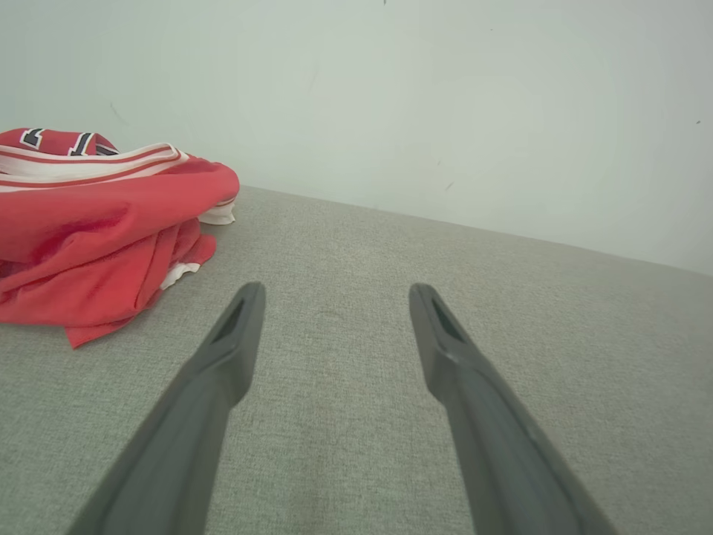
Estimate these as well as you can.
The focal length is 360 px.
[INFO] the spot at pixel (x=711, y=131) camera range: 64.9 centimeters
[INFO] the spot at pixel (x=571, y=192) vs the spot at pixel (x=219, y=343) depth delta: 60.9 centimeters
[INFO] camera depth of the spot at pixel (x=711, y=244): 76.6 centimeters
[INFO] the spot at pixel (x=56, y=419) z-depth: 16.6 centimeters
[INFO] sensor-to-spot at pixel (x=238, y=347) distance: 7.9 centimeters
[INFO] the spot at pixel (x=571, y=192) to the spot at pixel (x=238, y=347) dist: 75.8 centimeters
